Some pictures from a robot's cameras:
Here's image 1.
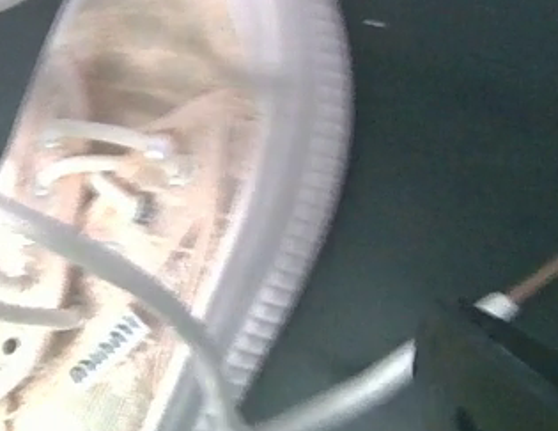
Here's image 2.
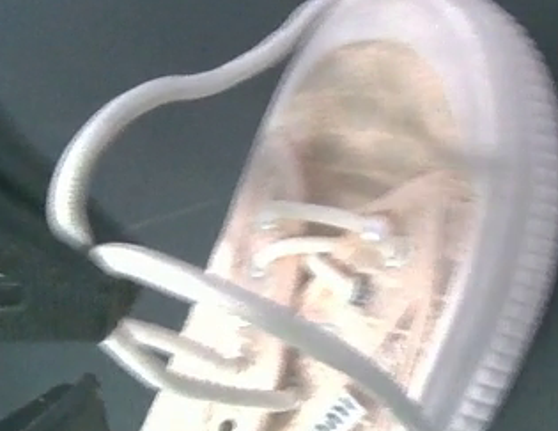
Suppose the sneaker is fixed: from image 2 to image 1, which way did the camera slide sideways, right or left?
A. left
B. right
B
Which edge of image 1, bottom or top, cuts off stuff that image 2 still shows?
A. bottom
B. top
B
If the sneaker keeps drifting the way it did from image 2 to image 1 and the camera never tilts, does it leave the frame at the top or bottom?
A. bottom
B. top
B
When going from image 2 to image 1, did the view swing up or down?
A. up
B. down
B
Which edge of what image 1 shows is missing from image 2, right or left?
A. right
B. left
A
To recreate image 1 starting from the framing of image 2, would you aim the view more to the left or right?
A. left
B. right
B
